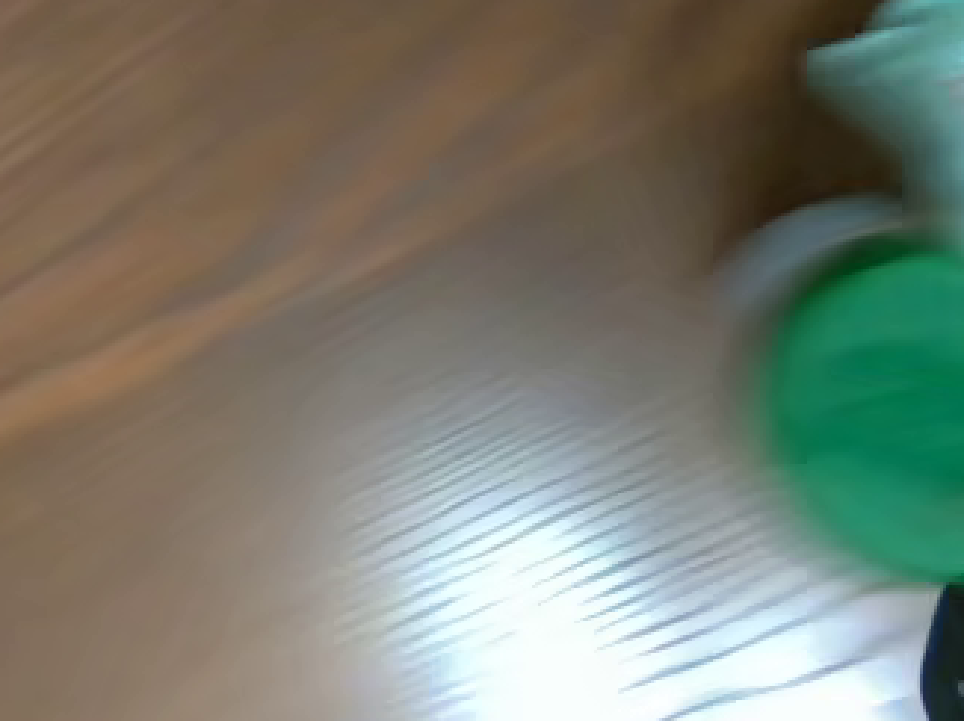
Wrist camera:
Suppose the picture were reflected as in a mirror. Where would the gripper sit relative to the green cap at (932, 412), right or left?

Right

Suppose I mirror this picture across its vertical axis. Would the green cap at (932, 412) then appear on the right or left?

Left

